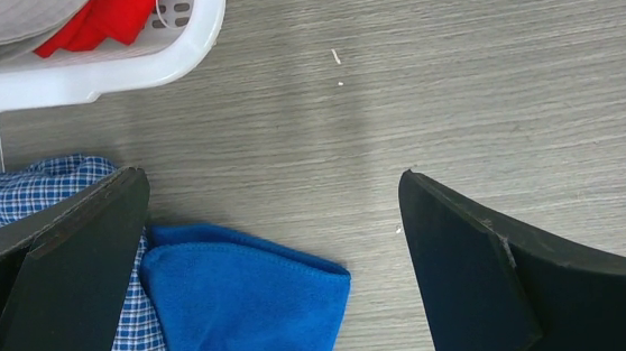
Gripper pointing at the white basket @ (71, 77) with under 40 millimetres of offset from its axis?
no
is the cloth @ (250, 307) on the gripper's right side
no
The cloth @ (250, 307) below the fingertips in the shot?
yes
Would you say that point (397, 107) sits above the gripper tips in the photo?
yes
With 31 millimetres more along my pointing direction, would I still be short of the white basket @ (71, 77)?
yes
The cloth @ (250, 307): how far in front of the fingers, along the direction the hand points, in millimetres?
8 millimetres
